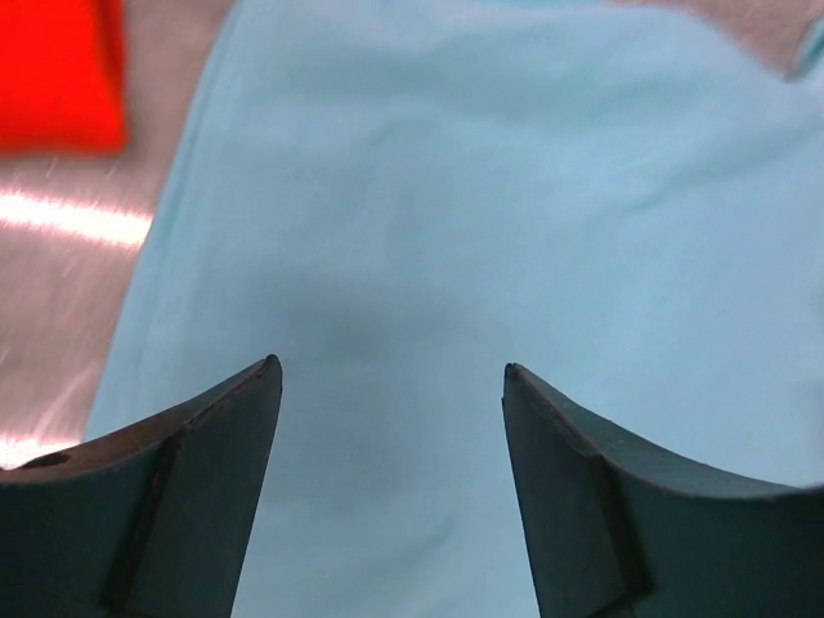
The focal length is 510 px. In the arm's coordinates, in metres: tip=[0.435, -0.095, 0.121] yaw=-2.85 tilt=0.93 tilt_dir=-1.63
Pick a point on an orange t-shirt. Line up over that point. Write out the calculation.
Orange t-shirt: at (61, 45)
Spot straight below the gripper: (308, 341)
Error right in the image ≈ -0.096 m
Error up in the image ≈ 0.108 m
Image right, in the arm's axes = (cos(yaw), sin(yaw)) = (cos(-2.85), sin(-2.85)) = (-0.958, -0.287)
Image up, in the arm's axes = (-sin(yaw), cos(yaw)) = (0.287, -0.958)
Move = error right × image right + error up × image up = -0.096 × (-0.958, -0.287) + 0.108 × (0.287, -0.958) = (0.123, -0.076) m
Goal = tip + move = (0.435, -0.095) + (0.123, -0.076) = (0.558, -0.171) m
Length of the move = √(0.123² + (-0.076)²) = 0.145 m
Lined up to begin with (within 0.02 m)? 0.145 ≥ 0.02, so no
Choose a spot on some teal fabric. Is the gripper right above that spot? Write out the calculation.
Teal fabric: at (425, 193)
Spot straight below the gripper: (308, 341)
Error right in the image ≈ 0.061 m
Error up in the image ≈ 0.077 m
Image right, in the arm's axes = (cos(yaw), sin(yaw)) = (cos(-2.85), sin(-2.85)) = (-0.958, -0.287)
Image up, in the arm's axes = (-sin(yaw), cos(yaw)) = (0.287, -0.958)
Move = error right × image right + error up × image up = 0.061 × (-0.958, -0.287) + 0.077 × (0.287, -0.958) = (-0.036, -0.091) m
Goal = tip + move = (0.435, -0.095) + (-0.036, -0.091) = (0.399, -0.186) m
Length of the move = √((-0.036)² + (-0.091)²) = 0.098 m
Lined up (within 0.02 m)? 0.098 ≥ 0.02, so no
